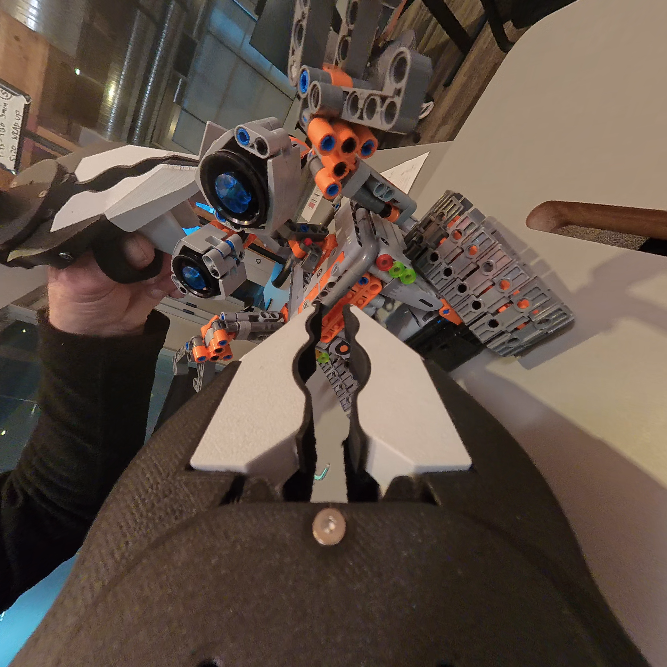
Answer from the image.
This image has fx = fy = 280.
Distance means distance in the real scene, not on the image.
direct distance point (100, 88)–point (598, 351): 5.73 m
foreground pick, point (610, 570) vs point (598, 351): Point (610, 570)
proximity winner point (179, 383) vs point (19, 380): Point (179, 383)
